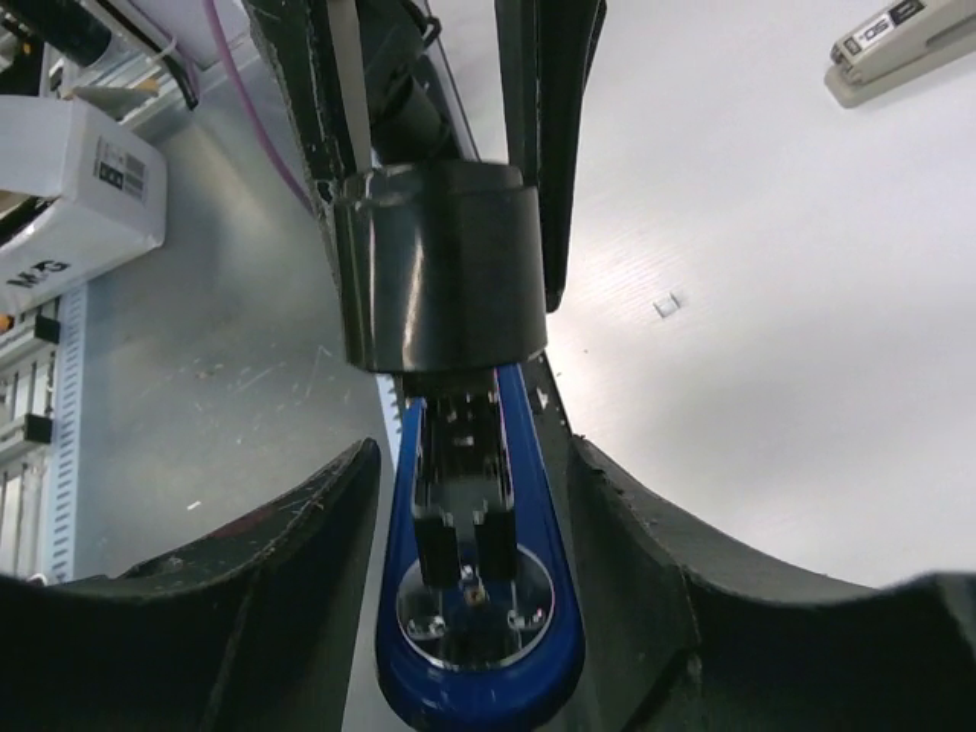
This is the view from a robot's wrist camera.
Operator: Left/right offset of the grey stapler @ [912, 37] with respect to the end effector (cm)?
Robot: Right 25.3 cm.
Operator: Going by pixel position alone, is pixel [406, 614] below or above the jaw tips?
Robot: Below.
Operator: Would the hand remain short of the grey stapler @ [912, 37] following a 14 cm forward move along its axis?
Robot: Yes.
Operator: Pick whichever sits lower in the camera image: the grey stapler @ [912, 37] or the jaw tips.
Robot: The jaw tips.
